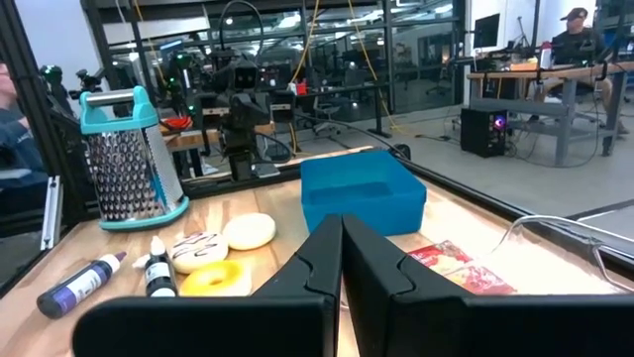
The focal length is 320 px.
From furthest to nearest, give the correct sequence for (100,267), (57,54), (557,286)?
(57,54) > (100,267) > (557,286)

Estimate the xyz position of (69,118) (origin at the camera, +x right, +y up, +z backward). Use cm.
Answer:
(-48.0, 11.2, -62.3)

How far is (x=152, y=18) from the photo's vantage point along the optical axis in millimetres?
3444

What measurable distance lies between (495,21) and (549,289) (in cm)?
434.9

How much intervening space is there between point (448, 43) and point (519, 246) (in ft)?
18.208

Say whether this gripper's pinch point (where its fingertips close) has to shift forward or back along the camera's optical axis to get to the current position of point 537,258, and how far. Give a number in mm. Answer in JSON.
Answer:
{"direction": "forward", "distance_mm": 284}

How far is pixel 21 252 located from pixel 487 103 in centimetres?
374.8

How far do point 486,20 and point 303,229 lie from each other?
4367 millimetres

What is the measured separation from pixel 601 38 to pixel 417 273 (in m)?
4.030

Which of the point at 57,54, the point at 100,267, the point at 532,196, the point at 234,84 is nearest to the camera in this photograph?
the point at 100,267

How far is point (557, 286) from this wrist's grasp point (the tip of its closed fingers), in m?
0.358

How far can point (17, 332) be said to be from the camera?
369mm

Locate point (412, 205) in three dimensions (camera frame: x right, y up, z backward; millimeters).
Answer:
(140, -43, -462)

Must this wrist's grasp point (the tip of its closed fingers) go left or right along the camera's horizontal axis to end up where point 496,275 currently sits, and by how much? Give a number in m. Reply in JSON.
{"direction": "right", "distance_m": 0.194}

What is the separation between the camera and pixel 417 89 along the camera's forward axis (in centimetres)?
522.1

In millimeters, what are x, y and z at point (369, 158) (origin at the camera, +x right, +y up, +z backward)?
(116, 37, -686)

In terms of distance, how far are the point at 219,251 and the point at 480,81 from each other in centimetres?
392.3

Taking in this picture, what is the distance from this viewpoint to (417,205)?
0.462 metres

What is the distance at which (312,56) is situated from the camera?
183.57 inches

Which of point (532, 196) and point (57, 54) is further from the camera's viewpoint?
point (57, 54)

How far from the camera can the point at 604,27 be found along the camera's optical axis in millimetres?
3165

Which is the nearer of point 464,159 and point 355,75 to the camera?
point 464,159

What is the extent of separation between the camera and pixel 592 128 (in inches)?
122.21

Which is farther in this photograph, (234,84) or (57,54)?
(57,54)

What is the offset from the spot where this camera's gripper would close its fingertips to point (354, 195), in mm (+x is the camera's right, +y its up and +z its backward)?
(67, -21, -536)

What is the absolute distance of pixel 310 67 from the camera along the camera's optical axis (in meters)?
4.509

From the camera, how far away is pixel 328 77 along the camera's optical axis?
15.778 ft
